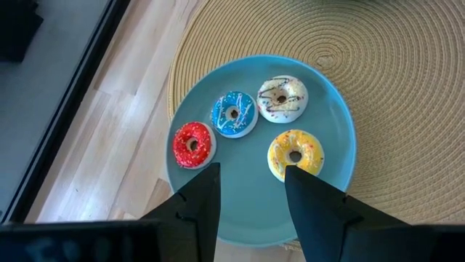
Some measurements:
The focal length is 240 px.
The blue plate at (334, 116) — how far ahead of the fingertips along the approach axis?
0.116 m
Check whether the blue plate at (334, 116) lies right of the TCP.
yes
